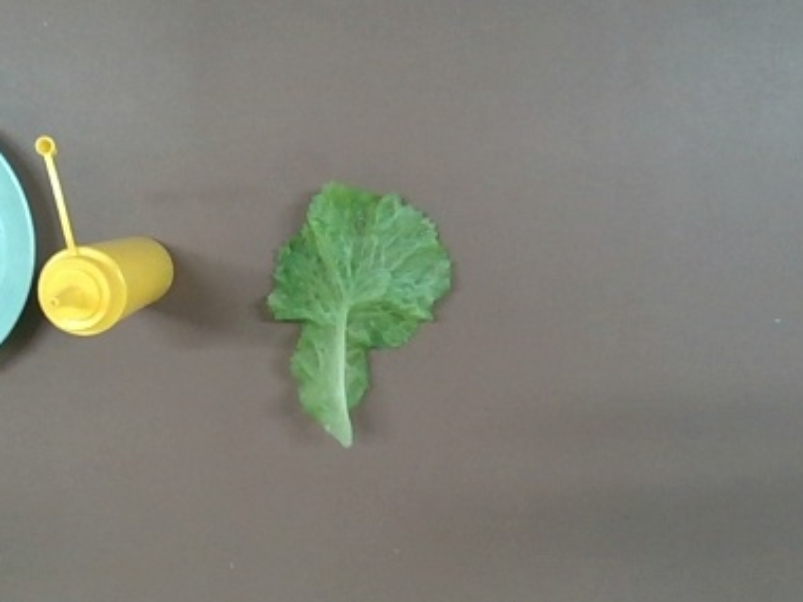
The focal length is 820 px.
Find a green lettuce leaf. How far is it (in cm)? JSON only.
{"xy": [364, 275], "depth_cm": 55.2}
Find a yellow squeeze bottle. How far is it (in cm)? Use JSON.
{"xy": [91, 286], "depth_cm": 42.1}
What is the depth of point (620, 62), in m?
0.546
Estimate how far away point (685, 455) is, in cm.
58.4
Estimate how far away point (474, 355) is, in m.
0.577
